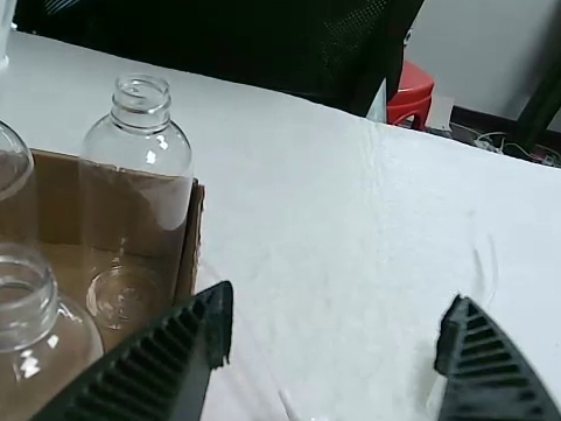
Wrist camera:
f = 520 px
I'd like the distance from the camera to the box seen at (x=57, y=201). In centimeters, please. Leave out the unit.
23.9
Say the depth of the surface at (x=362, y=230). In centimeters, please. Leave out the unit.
32.3
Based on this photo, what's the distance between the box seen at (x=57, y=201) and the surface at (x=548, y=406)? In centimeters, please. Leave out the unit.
21.4
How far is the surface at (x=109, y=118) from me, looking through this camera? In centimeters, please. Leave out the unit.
17.7
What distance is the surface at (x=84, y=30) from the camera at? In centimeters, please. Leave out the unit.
55.2
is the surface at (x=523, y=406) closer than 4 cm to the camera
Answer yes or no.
No.
